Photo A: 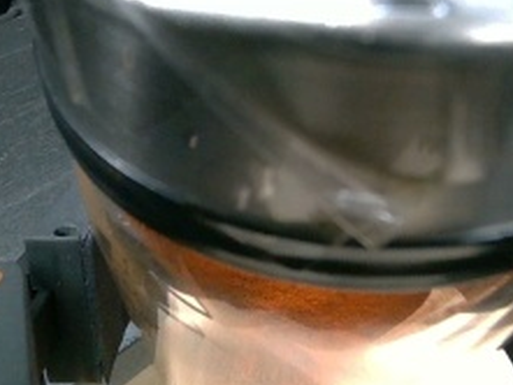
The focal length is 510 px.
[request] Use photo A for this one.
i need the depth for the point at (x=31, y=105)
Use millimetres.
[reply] The estimated depth of the point at (x=31, y=105) from the camera is 218 mm.
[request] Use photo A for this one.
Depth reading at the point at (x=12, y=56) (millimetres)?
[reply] In camera coordinates, the point at (x=12, y=56) has a depth of 249 mm.
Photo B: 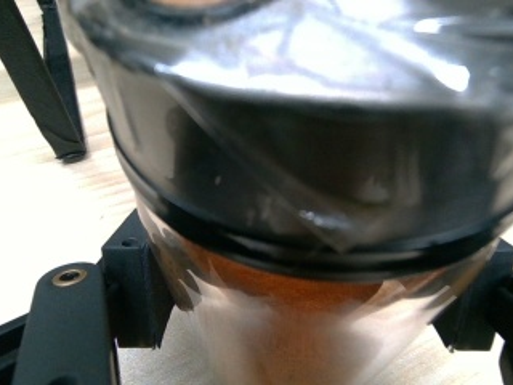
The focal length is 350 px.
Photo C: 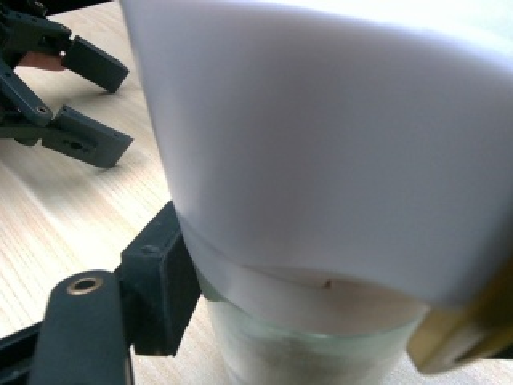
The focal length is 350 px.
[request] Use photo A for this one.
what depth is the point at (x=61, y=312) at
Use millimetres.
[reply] The z-distance from the camera to the point at (x=61, y=312) is 76 mm.
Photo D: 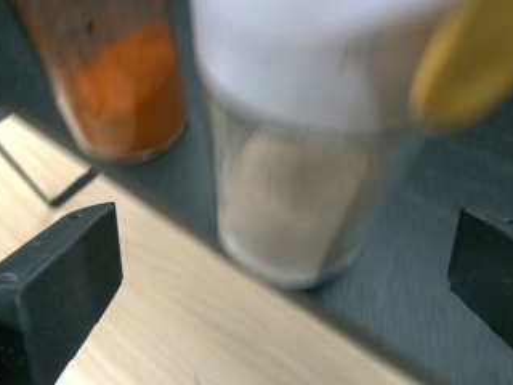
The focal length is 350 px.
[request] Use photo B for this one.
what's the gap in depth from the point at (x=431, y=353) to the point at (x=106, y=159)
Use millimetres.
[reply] Taking the point at (x=431, y=353) as the reference, the point at (x=106, y=159) is farther away by 74 mm.
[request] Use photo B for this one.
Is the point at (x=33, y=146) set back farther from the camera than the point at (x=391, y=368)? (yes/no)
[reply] yes
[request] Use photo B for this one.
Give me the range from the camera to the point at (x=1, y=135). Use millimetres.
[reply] In camera coordinates, the point at (x=1, y=135) has a depth of 201 mm.
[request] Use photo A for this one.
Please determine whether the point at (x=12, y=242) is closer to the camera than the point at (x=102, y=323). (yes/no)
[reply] no
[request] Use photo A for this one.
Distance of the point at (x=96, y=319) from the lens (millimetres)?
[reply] The camera's distance to the point at (x=96, y=319) comes out to 77 mm.
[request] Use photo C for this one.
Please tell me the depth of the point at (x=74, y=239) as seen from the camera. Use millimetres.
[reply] The point at (x=74, y=239) lies at roughly 180 mm from the camera.
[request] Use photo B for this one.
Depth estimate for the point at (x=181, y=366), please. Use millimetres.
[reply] The scene depth at the point at (x=181, y=366) is 113 mm.
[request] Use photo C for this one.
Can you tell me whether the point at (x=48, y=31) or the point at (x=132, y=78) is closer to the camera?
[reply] The point at (x=48, y=31) and the point at (x=132, y=78) differ in depth, and the closer of them is the point at (x=48, y=31).
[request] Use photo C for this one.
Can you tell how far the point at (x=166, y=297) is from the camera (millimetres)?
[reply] From where the picture was taken, the point at (x=166, y=297) is about 73 mm away.
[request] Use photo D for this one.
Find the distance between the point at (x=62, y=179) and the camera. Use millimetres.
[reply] From where the picture was taken, the point at (x=62, y=179) is about 456 mm away.
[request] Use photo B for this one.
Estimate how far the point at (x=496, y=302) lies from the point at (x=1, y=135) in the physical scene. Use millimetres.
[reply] The distance from the point at (x=1, y=135) to the point at (x=496, y=302) is 244 mm.
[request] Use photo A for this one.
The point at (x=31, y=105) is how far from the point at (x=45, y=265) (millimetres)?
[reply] Going straight from the point at (x=45, y=265) to the point at (x=31, y=105) covers 167 mm.
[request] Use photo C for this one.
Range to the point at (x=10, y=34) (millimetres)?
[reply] The point at (x=10, y=34) has a depth from the camera of 212 mm.
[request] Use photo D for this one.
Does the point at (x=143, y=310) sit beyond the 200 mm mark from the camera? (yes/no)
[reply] yes
